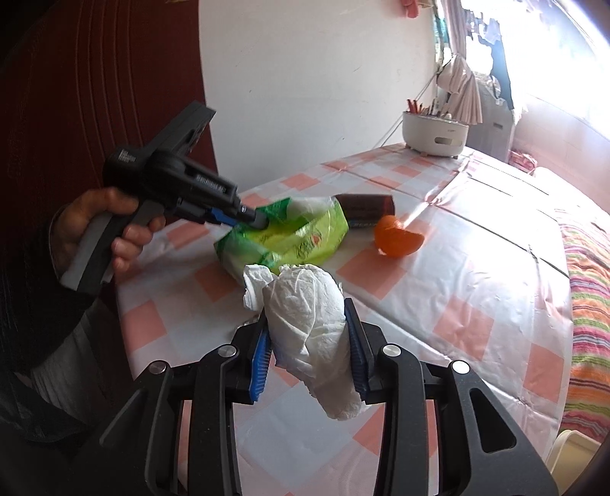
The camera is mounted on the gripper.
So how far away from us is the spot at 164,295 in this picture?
I'd say 221 mm.
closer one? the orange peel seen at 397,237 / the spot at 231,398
The spot at 231,398.
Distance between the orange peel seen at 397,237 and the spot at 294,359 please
I get 185 mm.
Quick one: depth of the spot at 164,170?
Somewhere near 150 mm.
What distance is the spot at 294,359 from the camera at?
The camera is 89 mm from the spot at 294,359.
